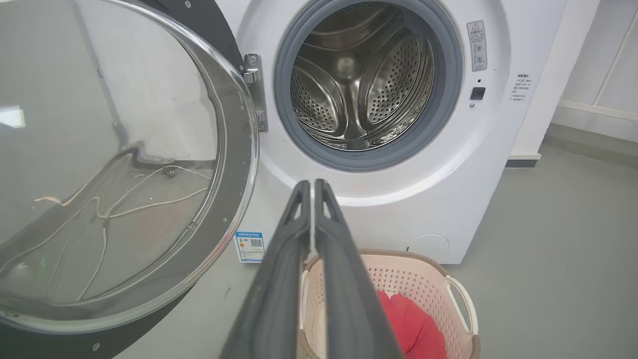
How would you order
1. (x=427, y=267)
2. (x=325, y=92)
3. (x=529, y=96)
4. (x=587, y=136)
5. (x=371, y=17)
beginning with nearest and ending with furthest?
1. (x=529, y=96)
2. (x=427, y=267)
3. (x=371, y=17)
4. (x=325, y=92)
5. (x=587, y=136)

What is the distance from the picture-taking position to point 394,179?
1.808 feet

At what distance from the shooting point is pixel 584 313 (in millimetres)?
568

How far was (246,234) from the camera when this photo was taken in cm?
62.6

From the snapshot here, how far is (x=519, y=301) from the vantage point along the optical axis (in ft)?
1.993

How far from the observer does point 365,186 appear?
0.561 metres

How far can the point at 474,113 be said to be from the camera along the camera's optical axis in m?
0.474

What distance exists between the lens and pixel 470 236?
24.10 inches

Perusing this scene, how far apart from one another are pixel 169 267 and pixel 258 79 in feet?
1.096

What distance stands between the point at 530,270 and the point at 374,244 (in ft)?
1.576

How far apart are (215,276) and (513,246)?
918 millimetres

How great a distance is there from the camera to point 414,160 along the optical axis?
529 millimetres

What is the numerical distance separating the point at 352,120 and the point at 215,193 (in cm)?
62.6

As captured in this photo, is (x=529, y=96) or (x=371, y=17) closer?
(x=529, y=96)

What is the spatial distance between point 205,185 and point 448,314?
0.510 metres

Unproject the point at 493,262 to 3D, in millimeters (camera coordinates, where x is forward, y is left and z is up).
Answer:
(717, -521, -271)

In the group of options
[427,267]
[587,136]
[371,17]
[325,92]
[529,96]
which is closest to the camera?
[529,96]

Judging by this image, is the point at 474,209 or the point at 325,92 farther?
the point at 325,92

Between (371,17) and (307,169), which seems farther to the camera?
(371,17)

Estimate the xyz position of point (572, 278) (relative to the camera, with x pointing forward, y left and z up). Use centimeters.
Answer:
(65.7, -72.1, -30.4)

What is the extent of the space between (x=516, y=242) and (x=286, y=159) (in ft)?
2.611

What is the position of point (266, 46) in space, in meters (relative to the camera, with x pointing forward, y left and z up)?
(0.428, 0.091, 0.219)

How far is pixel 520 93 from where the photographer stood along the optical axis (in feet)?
1.422
